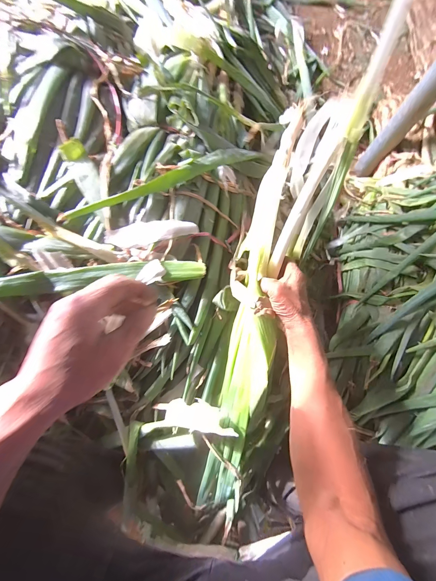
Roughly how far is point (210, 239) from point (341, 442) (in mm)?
378

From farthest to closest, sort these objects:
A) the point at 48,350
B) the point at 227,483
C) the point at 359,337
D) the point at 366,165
the point at 366,165 → the point at 359,337 → the point at 227,483 → the point at 48,350

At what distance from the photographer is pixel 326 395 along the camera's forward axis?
1.130 feet

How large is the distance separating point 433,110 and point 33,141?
920 millimetres

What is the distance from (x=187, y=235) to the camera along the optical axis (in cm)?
46.3

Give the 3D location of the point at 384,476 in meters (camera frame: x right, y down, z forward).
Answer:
(0.246, 0.275, 0.384)

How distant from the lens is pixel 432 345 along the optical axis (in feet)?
1.650

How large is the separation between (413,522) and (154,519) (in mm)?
541

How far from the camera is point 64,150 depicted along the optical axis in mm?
447

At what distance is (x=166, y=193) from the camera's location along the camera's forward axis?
1.583 ft

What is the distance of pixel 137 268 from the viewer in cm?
44.4

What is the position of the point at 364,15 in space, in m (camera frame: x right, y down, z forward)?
(0.518, -0.971, 0.915)

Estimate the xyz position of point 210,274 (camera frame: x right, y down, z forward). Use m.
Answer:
(-0.014, -0.031, 0.494)

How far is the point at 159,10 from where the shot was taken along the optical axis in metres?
0.696

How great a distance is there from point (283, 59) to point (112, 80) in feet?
2.126

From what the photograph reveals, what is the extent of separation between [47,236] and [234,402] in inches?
16.61

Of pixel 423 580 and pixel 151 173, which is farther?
pixel 151 173

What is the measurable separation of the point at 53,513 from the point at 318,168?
555mm

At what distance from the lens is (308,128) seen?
428 mm

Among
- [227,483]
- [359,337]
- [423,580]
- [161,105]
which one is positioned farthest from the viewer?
[359,337]

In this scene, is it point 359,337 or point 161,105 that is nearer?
point 161,105

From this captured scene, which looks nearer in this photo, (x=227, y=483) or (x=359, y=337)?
(x=227, y=483)

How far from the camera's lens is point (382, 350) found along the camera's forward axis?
0.535 m
